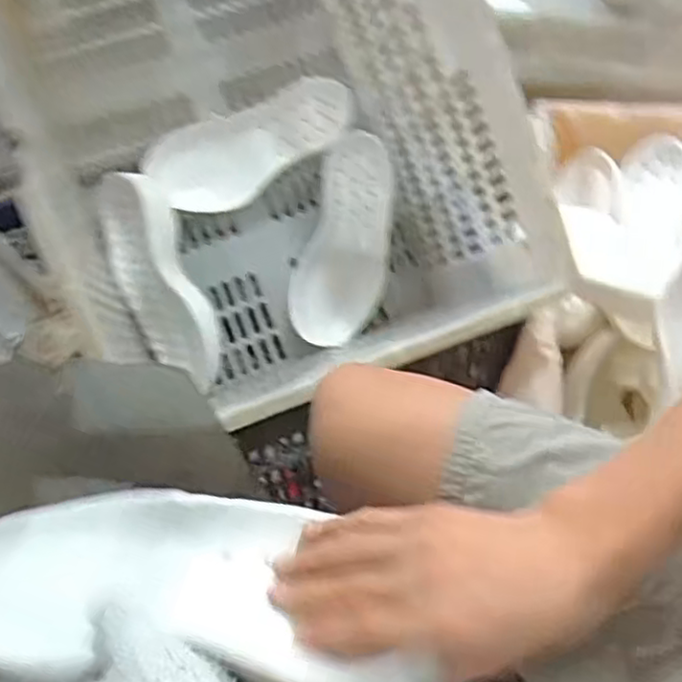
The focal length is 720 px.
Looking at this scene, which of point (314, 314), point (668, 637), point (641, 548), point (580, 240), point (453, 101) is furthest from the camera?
point (314, 314)

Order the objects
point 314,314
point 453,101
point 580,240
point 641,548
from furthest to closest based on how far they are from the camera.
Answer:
point 314,314 → point 580,240 → point 453,101 → point 641,548

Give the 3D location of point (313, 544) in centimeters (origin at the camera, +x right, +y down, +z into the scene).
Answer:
(-1.6, 11.7, 41.3)

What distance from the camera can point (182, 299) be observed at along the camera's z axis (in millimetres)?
961

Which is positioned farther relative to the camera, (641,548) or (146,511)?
(146,511)

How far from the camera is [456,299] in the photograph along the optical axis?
1.007 m

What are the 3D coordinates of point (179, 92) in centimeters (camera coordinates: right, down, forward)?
(-24.2, -37.2, 107.4)

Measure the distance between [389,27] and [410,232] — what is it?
11.13 inches

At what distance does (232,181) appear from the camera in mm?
1047

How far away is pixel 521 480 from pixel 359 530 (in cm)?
13.7

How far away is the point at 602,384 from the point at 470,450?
501 millimetres

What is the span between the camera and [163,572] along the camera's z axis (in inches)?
17.63

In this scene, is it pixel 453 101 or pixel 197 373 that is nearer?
pixel 453 101

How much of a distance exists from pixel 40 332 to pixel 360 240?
616mm

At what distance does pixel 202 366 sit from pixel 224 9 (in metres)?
0.561

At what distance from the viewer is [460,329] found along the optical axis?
2.275 ft

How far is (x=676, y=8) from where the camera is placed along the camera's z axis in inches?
47.46

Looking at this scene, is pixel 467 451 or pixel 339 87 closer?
pixel 467 451

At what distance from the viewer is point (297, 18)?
3.672ft

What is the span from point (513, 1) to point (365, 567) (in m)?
1.374

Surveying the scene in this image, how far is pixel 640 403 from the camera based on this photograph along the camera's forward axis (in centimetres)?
92.1

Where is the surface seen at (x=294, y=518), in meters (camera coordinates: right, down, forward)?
(-0.028, 0.107, 0.434)

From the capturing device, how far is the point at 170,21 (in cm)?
112.6
